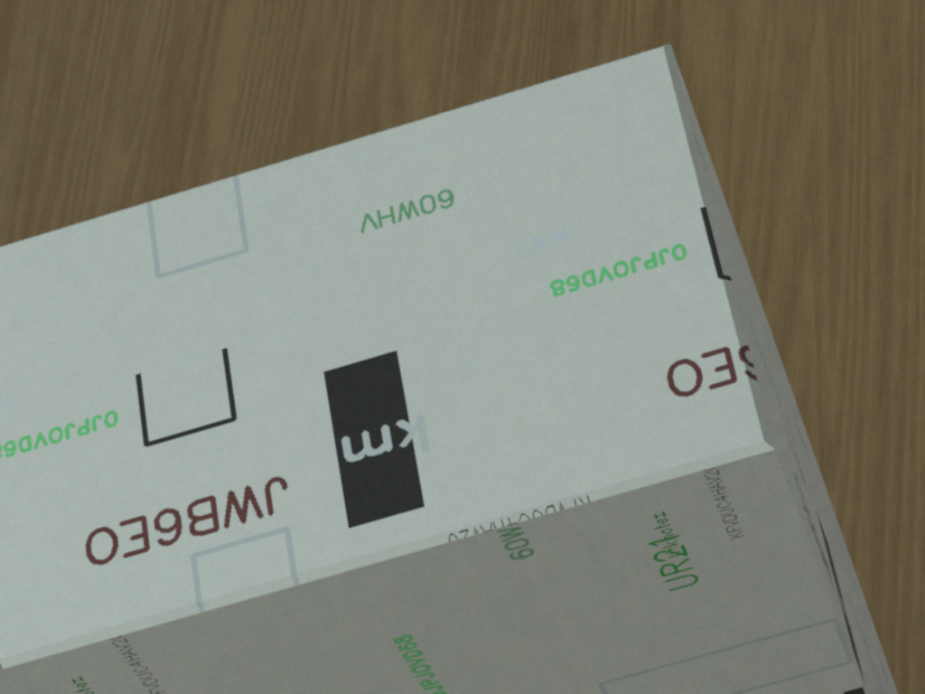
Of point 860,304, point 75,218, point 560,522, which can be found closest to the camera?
point 560,522

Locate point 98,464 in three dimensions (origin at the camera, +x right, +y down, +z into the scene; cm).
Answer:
(-3.8, 1.2, 33.1)

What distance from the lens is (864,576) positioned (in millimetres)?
643

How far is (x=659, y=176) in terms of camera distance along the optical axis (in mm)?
331

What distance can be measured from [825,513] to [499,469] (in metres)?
0.083

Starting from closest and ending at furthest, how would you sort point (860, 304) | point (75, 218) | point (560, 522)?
point (560, 522)
point (860, 304)
point (75, 218)

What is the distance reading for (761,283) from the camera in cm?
68.8

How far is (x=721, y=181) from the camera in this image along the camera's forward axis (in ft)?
2.314

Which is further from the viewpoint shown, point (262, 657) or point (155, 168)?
point (155, 168)

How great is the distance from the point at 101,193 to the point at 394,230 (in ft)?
1.388

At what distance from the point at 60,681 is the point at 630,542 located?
6.0 centimetres

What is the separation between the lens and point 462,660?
334mm

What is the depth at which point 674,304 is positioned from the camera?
322 mm

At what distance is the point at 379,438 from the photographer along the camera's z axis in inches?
12.71

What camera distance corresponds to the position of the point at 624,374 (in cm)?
31.9

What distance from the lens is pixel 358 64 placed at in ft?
2.468

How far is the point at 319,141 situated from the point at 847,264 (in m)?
0.133

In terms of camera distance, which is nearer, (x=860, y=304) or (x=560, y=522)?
(x=560, y=522)

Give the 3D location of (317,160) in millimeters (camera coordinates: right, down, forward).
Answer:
(-16, -20, 345)

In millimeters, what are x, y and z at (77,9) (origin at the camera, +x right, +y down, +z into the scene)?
(-95, -83, 786)

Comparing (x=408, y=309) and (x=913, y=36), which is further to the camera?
(x=913, y=36)

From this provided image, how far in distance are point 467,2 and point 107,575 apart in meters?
0.445

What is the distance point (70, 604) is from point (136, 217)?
47mm
